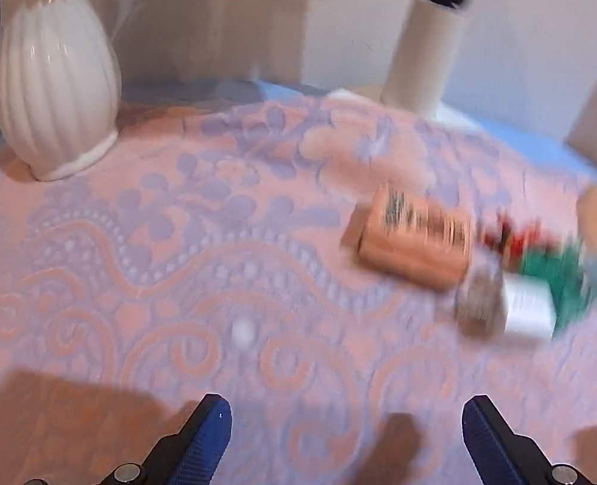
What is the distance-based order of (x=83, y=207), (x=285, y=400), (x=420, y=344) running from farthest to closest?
(x=83, y=207) > (x=420, y=344) > (x=285, y=400)

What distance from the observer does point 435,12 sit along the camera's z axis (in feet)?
0.703

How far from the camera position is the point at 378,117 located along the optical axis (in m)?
0.250

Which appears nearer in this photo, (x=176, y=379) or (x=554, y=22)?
(x=176, y=379)

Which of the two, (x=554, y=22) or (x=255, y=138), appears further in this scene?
(x=554, y=22)

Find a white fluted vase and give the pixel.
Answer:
(56, 84)

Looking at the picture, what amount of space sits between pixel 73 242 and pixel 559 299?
249mm

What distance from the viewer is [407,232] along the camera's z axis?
0.169 m

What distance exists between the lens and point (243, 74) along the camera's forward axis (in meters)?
0.351

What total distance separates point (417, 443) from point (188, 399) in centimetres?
8.8

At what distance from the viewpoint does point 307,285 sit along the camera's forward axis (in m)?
0.165

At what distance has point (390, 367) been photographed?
0.139 meters

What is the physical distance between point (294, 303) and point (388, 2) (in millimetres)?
302

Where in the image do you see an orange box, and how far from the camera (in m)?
(416,241), 0.165 m

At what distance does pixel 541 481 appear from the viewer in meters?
0.054

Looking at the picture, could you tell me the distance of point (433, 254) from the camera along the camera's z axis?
0.163 metres

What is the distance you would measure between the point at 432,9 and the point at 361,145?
12.4cm

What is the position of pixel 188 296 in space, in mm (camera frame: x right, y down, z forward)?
(-49, 22, 154)

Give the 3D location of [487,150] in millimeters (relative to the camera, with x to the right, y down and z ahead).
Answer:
(140, -76, 246)
